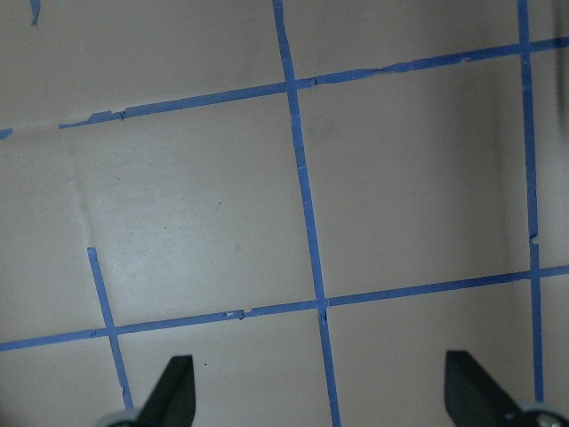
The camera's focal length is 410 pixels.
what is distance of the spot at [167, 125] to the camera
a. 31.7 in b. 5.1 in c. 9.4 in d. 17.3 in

d

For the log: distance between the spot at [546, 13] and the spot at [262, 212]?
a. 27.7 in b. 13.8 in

b

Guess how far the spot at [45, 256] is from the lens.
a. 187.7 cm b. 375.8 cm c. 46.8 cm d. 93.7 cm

c

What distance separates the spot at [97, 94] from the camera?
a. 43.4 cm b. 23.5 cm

a

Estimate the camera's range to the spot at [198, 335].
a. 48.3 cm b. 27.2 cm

a

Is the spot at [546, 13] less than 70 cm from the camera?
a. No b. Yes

b

